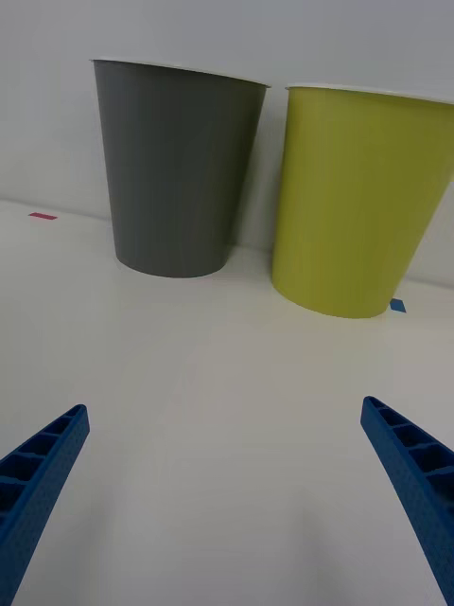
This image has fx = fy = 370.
40 cm wide hole, the gray bin near (x=177, y=163) pass or not
1) No
2) Yes
2)
What distance separates the gray bin near (x=177, y=163) from the yellow-green bin near (x=357, y=192)?
1) 37.9 cm
2) 26.7 cm
3) 18.8 cm
3)
